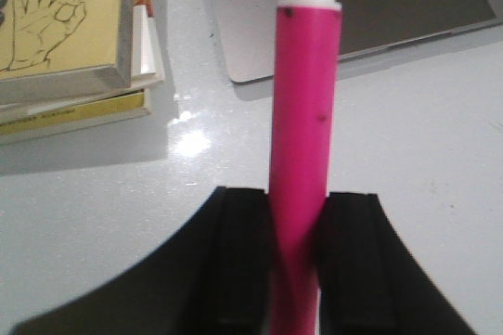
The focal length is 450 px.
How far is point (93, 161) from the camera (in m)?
0.328
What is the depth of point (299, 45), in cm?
9.8
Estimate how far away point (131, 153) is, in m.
0.331
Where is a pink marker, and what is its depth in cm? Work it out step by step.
Pixel: (308, 12)
Edge pixels: (270, 171), (326, 173)
Apparent size = √((326 − 270)² + (173 − 171)²) = 56 px
Actual size ≈ 1.3 cm
Depth = focal length × actual size / apparent size = 450 × 1.3 / 56 = 10.4 cm
